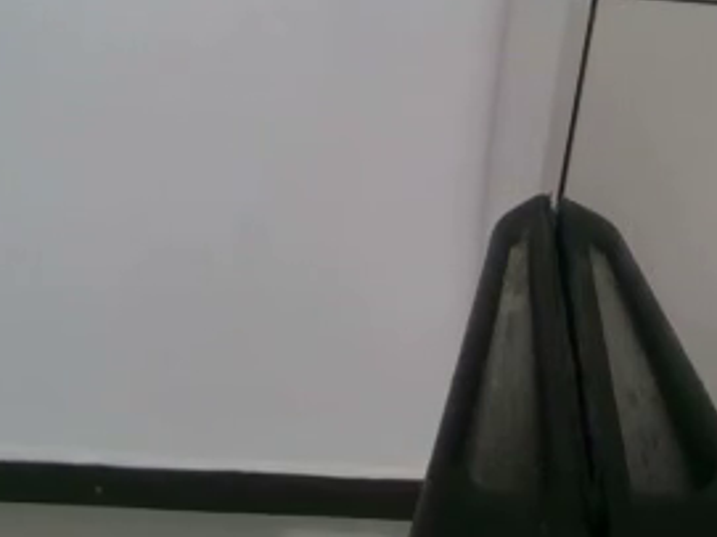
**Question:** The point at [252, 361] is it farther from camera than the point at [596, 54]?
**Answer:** Yes.

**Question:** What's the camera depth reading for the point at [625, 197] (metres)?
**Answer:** 0.407 metres.

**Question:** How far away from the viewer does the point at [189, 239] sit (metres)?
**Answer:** 0.836 metres.

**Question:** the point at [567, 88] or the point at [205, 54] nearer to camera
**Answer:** The point at [567, 88].

